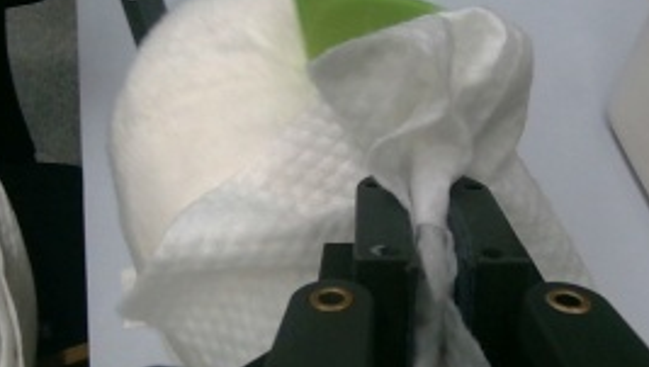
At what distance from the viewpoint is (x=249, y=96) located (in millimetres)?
131

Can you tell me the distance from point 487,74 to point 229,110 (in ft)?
0.20

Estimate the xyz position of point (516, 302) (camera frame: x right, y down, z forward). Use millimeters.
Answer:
(28, 17, 75)

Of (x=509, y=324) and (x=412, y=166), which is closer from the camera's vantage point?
(x=509, y=324)

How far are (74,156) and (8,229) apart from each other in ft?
3.17

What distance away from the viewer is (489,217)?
0.09 m

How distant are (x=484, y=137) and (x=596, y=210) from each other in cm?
26.7

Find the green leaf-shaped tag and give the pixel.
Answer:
(348,3)

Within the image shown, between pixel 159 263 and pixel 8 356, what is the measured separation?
1.060 ft

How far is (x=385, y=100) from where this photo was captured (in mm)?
107

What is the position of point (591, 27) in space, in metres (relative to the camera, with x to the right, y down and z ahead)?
(0.236, -0.137, 0.445)

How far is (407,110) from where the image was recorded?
106mm

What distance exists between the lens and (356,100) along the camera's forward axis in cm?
10.9

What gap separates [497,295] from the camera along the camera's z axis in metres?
0.07

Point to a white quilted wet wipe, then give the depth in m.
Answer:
(336,212), 0.107 m

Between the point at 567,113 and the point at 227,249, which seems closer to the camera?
the point at 227,249

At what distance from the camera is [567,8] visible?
46.4 cm

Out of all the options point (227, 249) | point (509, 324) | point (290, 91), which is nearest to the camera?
point (509, 324)

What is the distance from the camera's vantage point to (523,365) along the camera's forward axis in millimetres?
69
